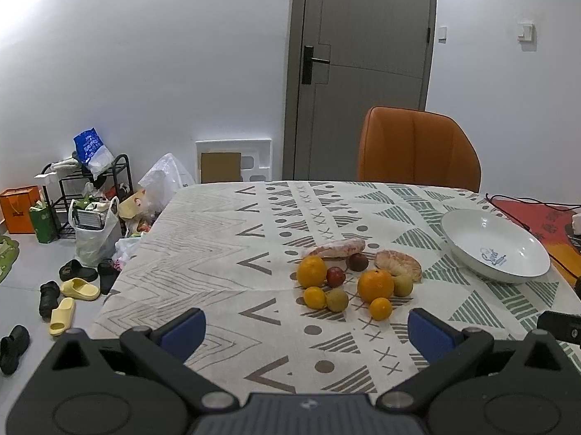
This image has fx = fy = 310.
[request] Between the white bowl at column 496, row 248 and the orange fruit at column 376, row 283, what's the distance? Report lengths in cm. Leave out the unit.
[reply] 29
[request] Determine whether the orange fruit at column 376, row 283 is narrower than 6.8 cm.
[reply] yep
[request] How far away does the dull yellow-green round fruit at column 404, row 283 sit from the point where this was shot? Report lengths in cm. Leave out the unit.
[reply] 35
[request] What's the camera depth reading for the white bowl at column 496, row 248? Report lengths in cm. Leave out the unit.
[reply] 47
